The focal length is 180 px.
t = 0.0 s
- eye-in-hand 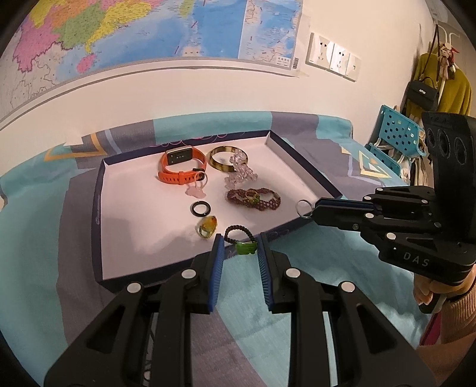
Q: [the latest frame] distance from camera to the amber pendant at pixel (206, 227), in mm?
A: 185
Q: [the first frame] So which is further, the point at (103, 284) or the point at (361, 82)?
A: point at (361, 82)
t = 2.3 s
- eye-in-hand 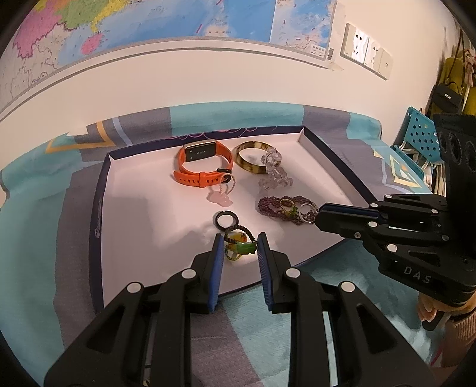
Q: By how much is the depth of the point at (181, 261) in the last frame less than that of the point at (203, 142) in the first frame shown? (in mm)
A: 142
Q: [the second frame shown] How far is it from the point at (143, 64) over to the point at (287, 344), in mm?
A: 358
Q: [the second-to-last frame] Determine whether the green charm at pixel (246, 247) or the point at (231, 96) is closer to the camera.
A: green charm at pixel (246, 247)
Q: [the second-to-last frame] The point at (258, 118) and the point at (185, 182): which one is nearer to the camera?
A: point at (185, 182)
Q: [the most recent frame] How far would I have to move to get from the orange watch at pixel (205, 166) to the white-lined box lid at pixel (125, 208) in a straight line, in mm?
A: 108
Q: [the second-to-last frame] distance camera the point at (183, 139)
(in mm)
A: 319
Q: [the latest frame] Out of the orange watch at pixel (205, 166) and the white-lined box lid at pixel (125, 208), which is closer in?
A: white-lined box lid
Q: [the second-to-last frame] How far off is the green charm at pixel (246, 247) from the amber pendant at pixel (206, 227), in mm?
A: 72
